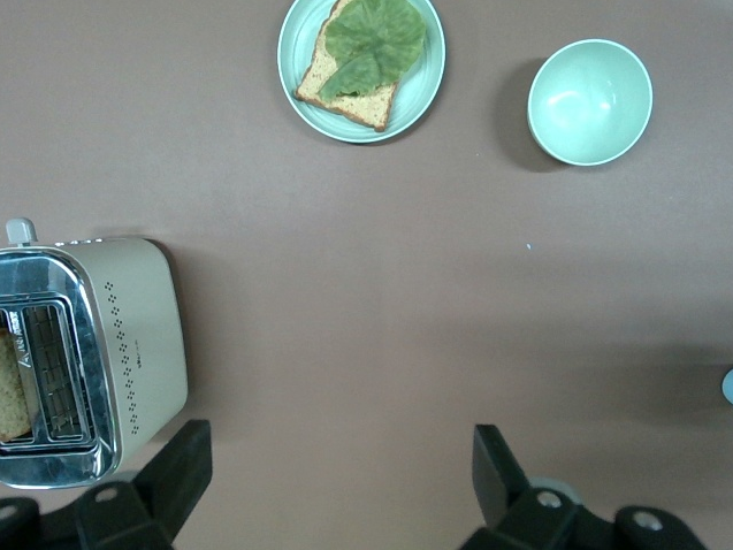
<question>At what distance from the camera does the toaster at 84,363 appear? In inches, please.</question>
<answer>17.3 in</answer>
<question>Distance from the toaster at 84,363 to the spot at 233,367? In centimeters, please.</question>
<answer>20.3 cm</answer>
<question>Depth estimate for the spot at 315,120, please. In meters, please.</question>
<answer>0.547 m</answer>
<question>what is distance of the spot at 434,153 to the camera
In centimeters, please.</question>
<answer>56.0 cm</answer>
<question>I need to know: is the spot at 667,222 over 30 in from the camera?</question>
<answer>no</answer>
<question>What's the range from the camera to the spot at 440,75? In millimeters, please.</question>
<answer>526 mm</answer>
